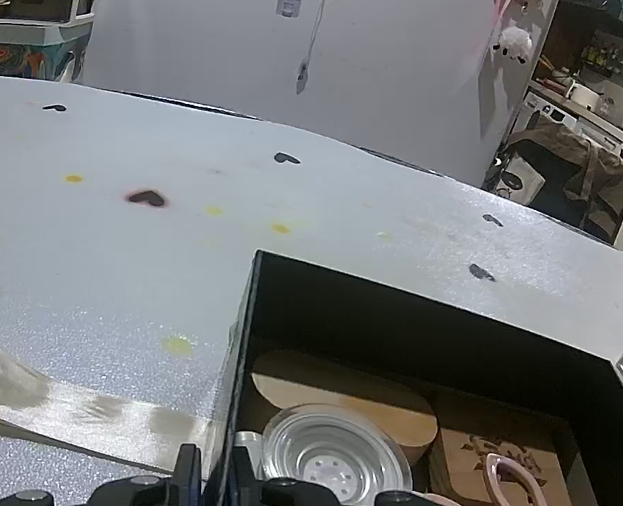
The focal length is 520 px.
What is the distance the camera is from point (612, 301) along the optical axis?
0.535 m

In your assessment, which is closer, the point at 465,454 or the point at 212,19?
the point at 465,454

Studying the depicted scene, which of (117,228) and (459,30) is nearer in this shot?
(117,228)

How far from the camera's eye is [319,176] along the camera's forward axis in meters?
0.519

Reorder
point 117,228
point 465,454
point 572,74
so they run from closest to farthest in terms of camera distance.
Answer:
point 465,454 < point 117,228 < point 572,74

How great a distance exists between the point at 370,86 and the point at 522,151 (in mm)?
452

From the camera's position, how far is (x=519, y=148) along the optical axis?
136.2 centimetres

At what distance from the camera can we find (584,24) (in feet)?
10.141

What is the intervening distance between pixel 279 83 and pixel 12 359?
47.14 inches

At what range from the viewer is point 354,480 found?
17.4 centimetres

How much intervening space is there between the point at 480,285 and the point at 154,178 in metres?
0.283

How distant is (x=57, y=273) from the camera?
0.265m

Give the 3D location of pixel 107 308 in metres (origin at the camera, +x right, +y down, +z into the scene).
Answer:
(-0.105, 0.028, 0.253)

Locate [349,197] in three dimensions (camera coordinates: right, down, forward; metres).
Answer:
(0.037, -0.052, 0.495)

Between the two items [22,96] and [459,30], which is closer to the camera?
[22,96]

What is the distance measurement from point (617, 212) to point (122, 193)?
4.757 feet

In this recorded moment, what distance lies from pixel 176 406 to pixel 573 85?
3.185 meters

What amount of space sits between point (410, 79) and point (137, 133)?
985 mm

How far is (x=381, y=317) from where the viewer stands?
0.227 meters

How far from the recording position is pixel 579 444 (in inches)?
9.55

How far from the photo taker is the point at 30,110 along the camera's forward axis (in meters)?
0.474

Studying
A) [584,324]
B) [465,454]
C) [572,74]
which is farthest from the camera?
[572,74]

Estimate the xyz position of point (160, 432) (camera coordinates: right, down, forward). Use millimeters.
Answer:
(-61, 73, 198)
